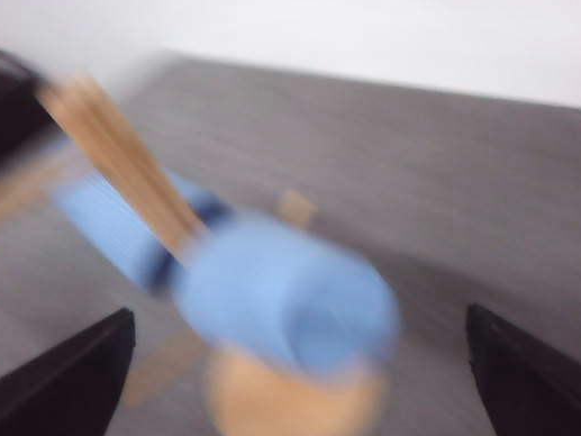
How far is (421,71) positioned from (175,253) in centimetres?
47.4

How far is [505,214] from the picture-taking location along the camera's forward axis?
0.497m

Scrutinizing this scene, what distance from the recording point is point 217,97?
79.1 centimetres

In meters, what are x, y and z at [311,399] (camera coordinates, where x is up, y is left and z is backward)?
(-0.152, -0.018, -0.431)

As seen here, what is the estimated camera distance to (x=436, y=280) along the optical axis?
47.7 cm

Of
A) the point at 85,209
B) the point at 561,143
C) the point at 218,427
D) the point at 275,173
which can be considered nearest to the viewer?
the point at 85,209

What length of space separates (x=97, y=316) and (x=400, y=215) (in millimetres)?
352

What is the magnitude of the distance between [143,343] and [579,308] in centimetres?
41.1

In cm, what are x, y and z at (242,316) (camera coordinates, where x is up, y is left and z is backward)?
(-4.8, 2.3, -24.9)

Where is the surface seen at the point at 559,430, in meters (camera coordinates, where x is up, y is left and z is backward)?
(-0.037, -0.046, -0.088)

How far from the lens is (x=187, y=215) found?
0.301 metres

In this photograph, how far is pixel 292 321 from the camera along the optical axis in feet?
0.767

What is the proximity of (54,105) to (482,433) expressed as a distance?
364 mm

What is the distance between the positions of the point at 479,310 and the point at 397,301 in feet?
1.185

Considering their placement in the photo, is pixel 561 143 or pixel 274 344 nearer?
pixel 274 344

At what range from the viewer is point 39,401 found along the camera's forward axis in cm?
8.7

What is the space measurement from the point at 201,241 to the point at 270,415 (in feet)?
0.666

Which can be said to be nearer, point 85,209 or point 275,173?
point 85,209

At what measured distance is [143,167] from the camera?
266 mm

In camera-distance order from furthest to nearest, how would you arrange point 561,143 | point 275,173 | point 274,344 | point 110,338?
point 275,173 > point 561,143 > point 274,344 > point 110,338

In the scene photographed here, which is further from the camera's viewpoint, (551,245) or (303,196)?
(303,196)

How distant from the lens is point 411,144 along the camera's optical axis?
23.41 inches

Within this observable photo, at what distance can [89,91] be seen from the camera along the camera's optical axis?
0.226m
